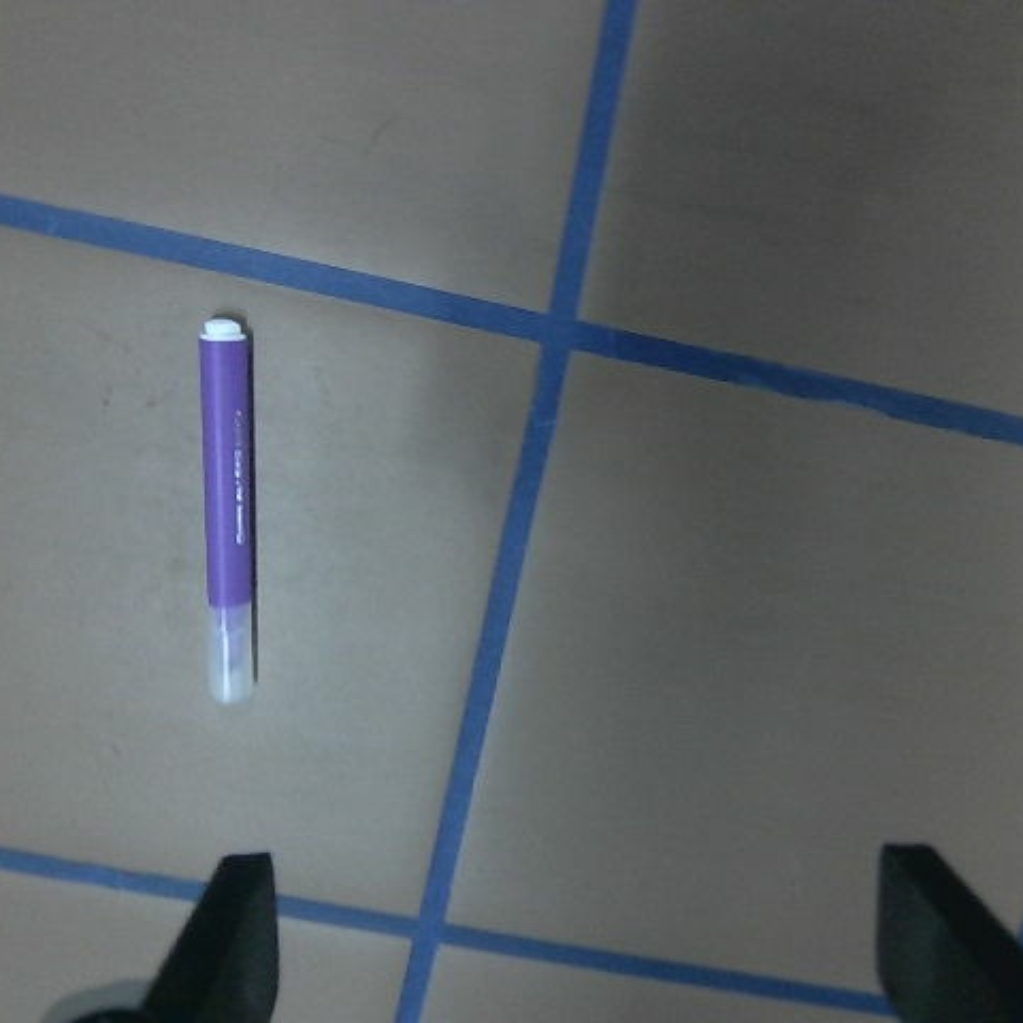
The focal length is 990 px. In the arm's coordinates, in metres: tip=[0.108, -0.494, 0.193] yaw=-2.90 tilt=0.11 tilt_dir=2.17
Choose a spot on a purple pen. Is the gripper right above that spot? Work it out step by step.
Purple pen: pixel (224, 350)
Going straight down, the gripper lands at: (510, 554)
Gap right in the image ≈ -0.094 m
Gap up in the image ≈ 0.076 m
Image right, in the arm's axes = (cos(yaw), sin(yaw)) = (cos(-2.90), sin(-2.90)) = (-0.971, -0.239)
Image up, in the arm's axes = (-sin(yaw), cos(yaw)) = (0.239, -0.971)
Move = gap right · image right + gap up · image up = -0.094 · (-0.971, -0.239) + 0.076 · (0.239, -0.971) = (0.109, -0.051) m
New position = tip + move = (0.108, -0.494) + (0.109, -0.051) = (0.217, -0.545) m
Length of the move = √(0.109² + (-0.051)²) = 0.120 m
Lined up (within 0.02 m)? 0.120 ≥ 0.02, so no
